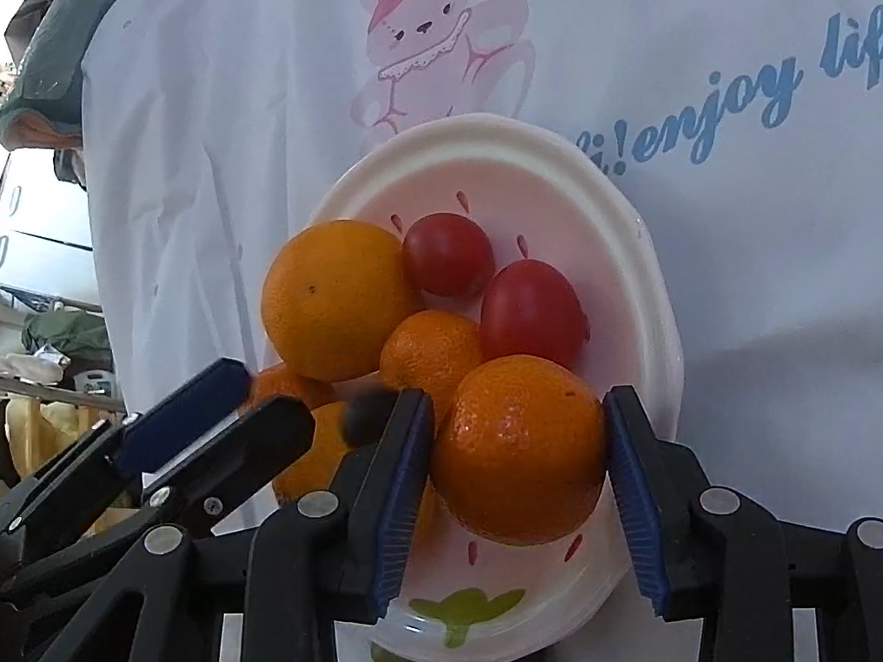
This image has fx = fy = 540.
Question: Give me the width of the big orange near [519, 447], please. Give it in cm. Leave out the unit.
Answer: 3.6

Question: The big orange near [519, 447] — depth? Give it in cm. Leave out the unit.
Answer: 10.1

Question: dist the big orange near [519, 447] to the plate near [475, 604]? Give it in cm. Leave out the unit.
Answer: 9.6

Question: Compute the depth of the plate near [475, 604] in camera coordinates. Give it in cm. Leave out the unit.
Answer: 15.5

